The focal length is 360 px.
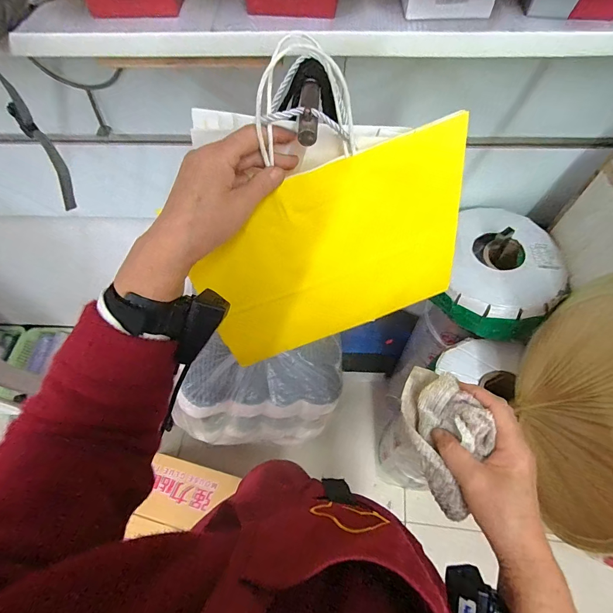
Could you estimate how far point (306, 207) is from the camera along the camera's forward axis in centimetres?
35.7

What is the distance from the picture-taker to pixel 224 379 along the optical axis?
2.746 ft

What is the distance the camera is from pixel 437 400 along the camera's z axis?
0.34m

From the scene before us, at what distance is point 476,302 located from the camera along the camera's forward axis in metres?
0.62

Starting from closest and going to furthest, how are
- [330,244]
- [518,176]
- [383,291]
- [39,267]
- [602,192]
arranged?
1. [330,244]
2. [383,291]
3. [602,192]
4. [518,176]
5. [39,267]

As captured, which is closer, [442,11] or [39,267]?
[442,11]

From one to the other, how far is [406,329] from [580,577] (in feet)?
3.32

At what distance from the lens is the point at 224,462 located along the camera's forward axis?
1.33 metres

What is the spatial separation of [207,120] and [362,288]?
25.7 centimetres

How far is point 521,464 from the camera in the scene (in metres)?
0.30

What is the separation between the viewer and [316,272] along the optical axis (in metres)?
0.42

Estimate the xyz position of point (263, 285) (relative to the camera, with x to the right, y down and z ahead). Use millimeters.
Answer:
(-52, -25, 428)

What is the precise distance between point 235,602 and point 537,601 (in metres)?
0.23

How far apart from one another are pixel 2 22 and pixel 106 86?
0.921ft

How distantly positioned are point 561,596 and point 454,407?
0.494 ft

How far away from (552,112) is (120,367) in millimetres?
777

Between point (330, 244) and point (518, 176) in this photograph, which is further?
point (518, 176)

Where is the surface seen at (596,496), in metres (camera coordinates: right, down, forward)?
(0.362, 0.237, 0.444)

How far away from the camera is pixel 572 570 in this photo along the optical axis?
1201 mm

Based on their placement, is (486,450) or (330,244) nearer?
(486,450)

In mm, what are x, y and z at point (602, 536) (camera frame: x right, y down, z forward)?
(358, 278, 431)

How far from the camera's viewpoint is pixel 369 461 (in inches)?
50.52

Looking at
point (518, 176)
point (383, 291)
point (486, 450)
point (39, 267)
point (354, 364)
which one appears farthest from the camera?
point (39, 267)
